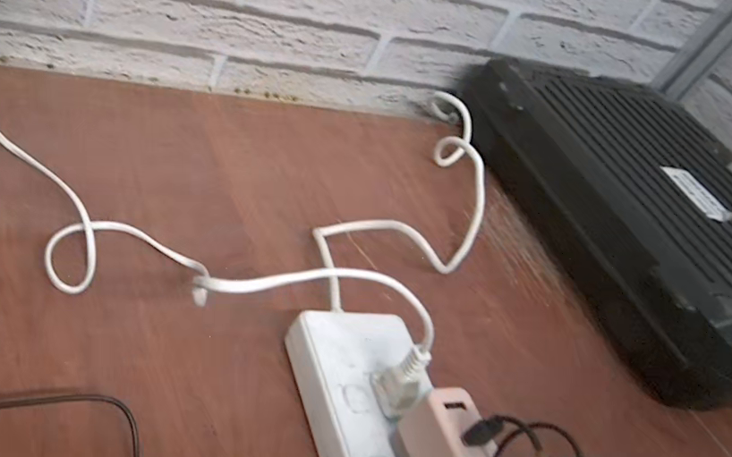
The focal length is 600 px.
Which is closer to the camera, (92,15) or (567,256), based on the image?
(92,15)

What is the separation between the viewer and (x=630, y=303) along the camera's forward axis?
21.81 inches

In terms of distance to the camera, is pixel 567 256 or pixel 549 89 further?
pixel 549 89

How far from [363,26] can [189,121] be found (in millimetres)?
205

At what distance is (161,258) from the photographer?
1.232ft

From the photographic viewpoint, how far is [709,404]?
534mm

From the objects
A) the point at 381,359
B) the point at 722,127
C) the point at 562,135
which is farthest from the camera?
the point at 722,127

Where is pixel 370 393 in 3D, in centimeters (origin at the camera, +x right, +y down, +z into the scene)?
(-0.1, 9.0, 35.8)

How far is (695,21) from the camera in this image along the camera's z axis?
0.829 m

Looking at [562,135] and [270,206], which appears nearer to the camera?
[270,206]

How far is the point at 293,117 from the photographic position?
1.853ft

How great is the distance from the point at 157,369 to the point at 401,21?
16.73 inches

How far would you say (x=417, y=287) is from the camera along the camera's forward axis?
482 millimetres

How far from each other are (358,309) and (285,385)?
0.091 meters

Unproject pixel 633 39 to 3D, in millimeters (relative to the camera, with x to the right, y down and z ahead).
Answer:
(280, -197, 802)

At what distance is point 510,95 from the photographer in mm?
660

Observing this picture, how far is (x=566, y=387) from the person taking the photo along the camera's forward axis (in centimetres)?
48.7

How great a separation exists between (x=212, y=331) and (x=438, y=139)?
1.209 feet

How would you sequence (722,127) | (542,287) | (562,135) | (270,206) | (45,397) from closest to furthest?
(45,397), (270,206), (542,287), (562,135), (722,127)

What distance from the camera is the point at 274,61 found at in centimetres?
58.5

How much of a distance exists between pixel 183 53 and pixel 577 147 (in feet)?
1.203

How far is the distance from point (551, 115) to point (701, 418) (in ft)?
0.882

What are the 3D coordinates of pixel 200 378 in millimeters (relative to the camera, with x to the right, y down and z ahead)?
(-95, 82, 333)
